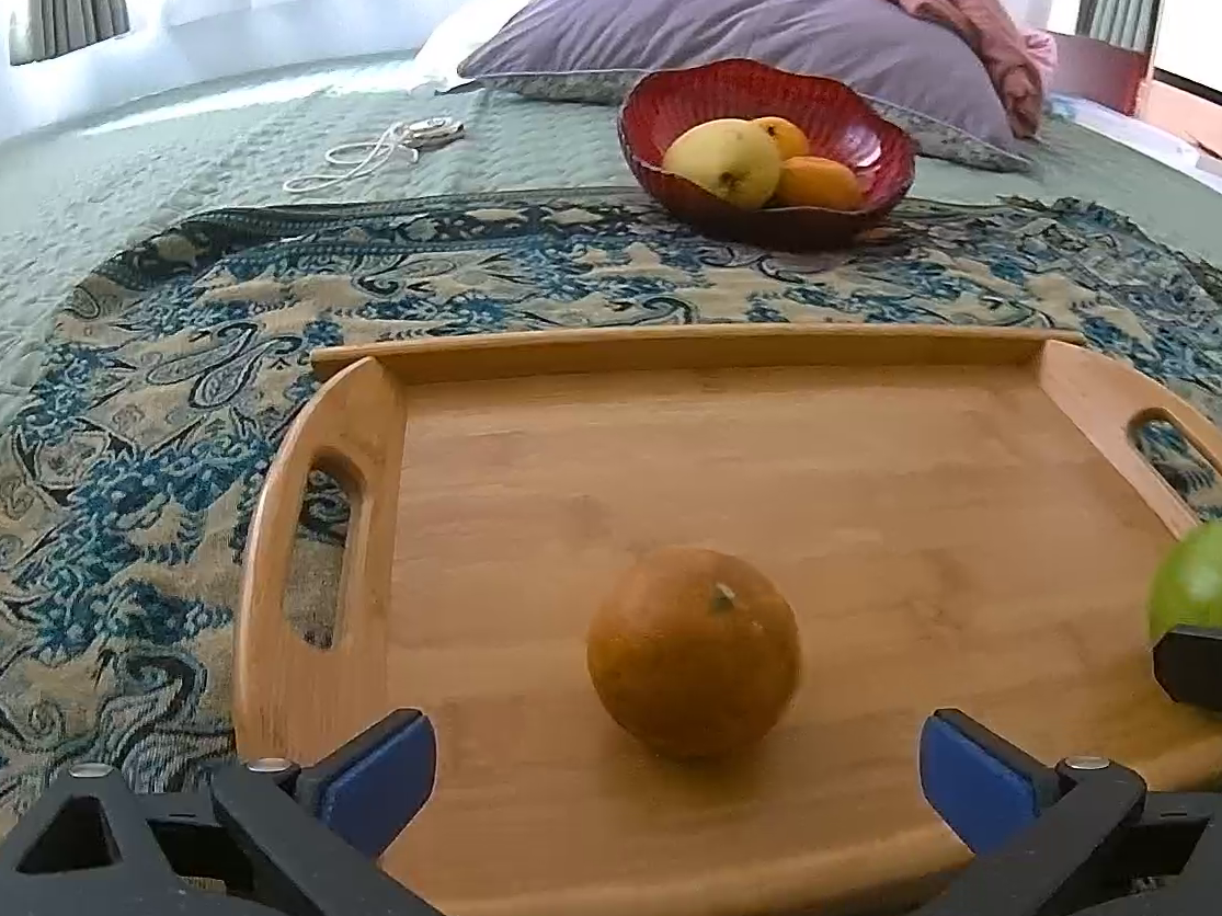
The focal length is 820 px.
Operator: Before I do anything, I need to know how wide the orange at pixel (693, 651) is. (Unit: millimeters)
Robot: 52
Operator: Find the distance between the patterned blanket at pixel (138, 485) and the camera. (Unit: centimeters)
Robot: 27.5
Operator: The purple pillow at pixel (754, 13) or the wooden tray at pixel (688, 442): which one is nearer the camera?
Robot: wooden tray
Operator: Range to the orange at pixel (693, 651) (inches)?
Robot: 7.2
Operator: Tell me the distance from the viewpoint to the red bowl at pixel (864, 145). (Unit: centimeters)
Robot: 57.4
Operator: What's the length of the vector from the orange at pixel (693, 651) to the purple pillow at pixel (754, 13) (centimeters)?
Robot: 90.2
